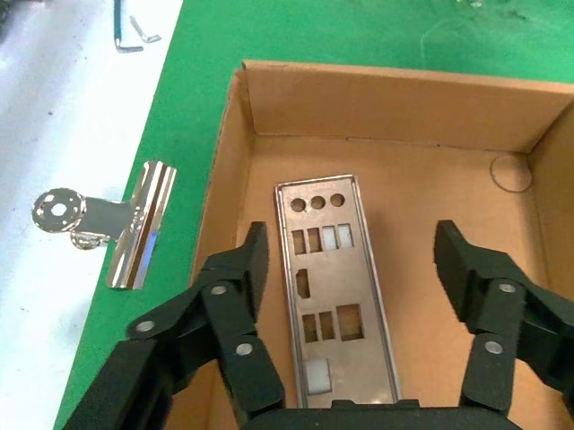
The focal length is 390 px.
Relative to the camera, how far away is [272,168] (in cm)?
23.5

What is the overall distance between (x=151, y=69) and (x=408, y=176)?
30.7 centimetres

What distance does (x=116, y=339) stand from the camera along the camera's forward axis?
7.94 inches

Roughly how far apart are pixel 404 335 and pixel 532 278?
3.08 inches

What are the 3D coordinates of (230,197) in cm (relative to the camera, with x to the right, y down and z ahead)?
(-2.9, -0.9, 20.9)

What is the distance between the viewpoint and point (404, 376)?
0.186 m

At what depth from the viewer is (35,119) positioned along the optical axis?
392 mm

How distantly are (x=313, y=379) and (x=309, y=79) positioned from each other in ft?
0.497

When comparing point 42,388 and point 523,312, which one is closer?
point 523,312

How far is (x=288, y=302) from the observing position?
20.1 cm

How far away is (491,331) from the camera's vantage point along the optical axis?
0.091 meters

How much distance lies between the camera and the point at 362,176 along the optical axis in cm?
22.9

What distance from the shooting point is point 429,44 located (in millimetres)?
270

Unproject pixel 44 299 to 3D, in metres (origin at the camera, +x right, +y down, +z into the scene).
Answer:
(-0.183, 0.065, 0.313)

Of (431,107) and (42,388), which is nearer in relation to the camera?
(431,107)

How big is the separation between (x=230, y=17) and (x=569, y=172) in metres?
0.243

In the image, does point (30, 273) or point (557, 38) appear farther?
point (30, 273)

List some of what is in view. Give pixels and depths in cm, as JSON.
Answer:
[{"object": "shiny binder clip", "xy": [110, 224], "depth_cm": 21.9}, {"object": "silvery plate", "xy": [330, 285], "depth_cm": 20.3}]
